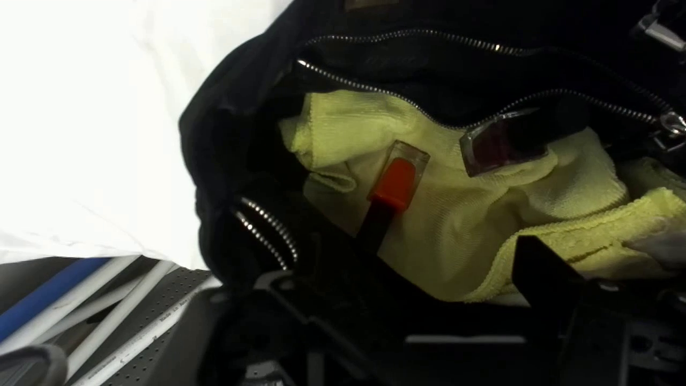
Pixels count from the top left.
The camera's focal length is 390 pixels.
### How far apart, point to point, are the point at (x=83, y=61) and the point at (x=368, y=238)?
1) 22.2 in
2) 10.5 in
2) 10.5 in

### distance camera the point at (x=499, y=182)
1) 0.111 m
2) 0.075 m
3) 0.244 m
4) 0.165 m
3) 0.244 m

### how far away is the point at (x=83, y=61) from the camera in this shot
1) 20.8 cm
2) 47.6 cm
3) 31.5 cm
3) 31.5 cm

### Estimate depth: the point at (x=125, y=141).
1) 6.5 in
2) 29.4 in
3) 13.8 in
3) 13.8 in

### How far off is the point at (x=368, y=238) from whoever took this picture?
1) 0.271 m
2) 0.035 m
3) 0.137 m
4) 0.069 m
1) 0.271 m

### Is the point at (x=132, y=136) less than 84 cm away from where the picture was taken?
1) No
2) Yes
2) Yes

